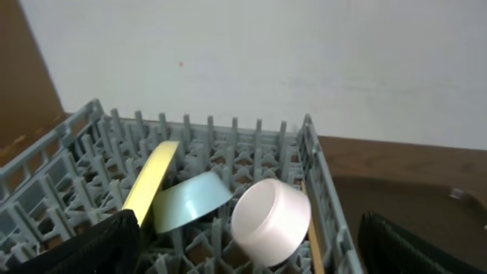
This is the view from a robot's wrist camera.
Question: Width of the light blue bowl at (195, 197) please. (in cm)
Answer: 5.2

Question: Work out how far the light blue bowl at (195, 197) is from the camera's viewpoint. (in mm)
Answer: 318

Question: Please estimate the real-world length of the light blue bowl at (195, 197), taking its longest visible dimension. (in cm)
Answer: 10.1

